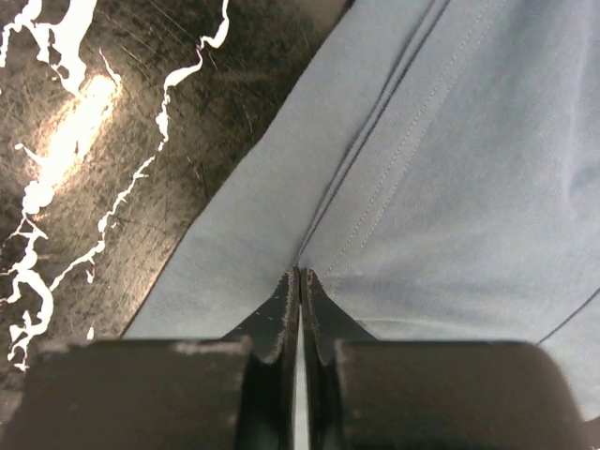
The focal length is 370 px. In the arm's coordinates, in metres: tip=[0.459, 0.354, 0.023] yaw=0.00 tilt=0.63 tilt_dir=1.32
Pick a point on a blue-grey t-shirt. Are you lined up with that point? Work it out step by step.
Blue-grey t-shirt: pixel (450, 187)
Spot straight below the gripper: (296, 270)
Error right in the picture ≈ 0.062 m
Error up in the picture ≈ 0.035 m
Picture right, in the arm's axes = (cos(yaw), sin(yaw)) = (cos(0.00), sin(0.00)) = (1.000, 0.000)
Picture up, in the arm's axes = (-sin(yaw), cos(yaw)) = (0.000, 1.000)
Move = error right × picture right + error up × picture up = 0.062 × (1.000, 0.000) + 0.035 × (0.000, 1.000) = (0.062, 0.035) m
Goal = tip + move = (0.459, 0.354) + (0.062, 0.035) = (0.521, 0.389) m
Distance to move = √(0.062² + 0.035²) = 0.071 m
Lined up (within 0.02 m)? 0.071 ≥ 0.02, so no
